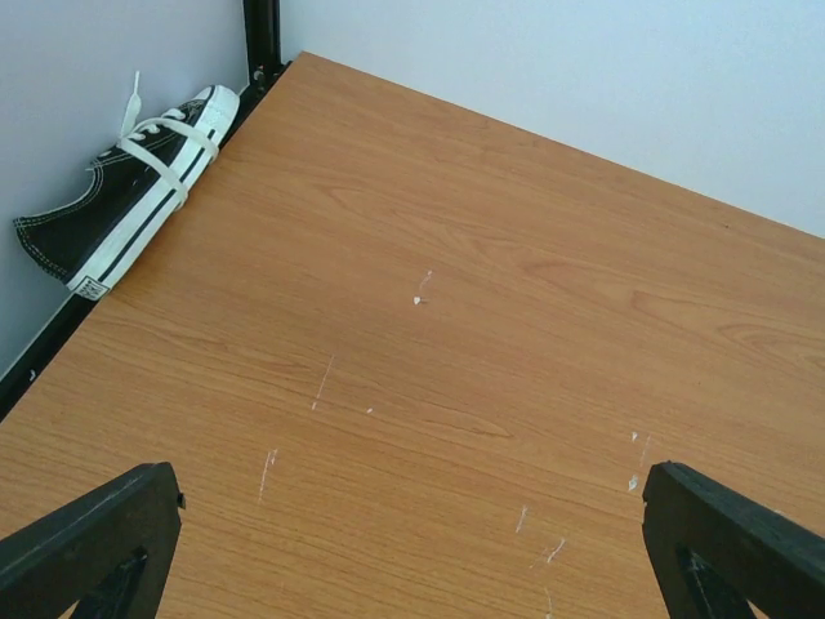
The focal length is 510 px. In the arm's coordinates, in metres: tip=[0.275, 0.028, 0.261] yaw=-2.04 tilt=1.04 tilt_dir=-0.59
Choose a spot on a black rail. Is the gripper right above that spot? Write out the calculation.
Black rail: pixel (40, 350)
Going straight down, the gripper lands at: (327, 599)
Offset right in the image: about -0.225 m
Offset up in the image: about 0.158 m
Image right, in the arm's axes = (cos(yaw), sin(yaw)) = (cos(-2.04), sin(-2.04)) = (-0.452, -0.892)
Image up, in the arm's axes = (-sin(yaw), cos(yaw)) = (0.892, -0.452)
Move = offset right * image right + offset up * image up = -0.225 * (-0.452, -0.892) + 0.158 * (0.892, -0.452) = (0.243, 0.129) m
Goal = tip + move = (0.275, 0.028) + (0.243, 0.129) = (0.518, 0.157) m
Distance to move = sqrt(0.243^2 + 0.129^2) = 0.275 m
Lined up (within 0.02 m)? 0.275 >= 0.02, so no
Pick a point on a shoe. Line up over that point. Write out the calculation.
Shoe: pixel (129, 179)
Going straight down, the gripper lands at: (327, 599)
Offset right in the image: about -0.182 m
Offset up in the image: about 0.278 m
Image right, in the arm's axes = (cos(yaw), sin(yaw)) = (cos(-2.04), sin(-2.04)) = (-0.452, -0.892)
Image up, in the arm's axes = (-sin(yaw), cos(yaw)) = (0.892, -0.452)
Move = offset right * image right + offset up * image up = -0.182 * (-0.452, -0.892) + 0.278 * (0.892, -0.452) = (0.330, 0.037) m
Goal = tip + move = (0.275, 0.028) + (0.330, 0.037) = (0.605, 0.065) m
Distance to move = sqrt(0.330^2 + 0.037^2) = 0.332 m
Lined up to begin with (within 0.02 m)? 0.332 >= 0.02, so no
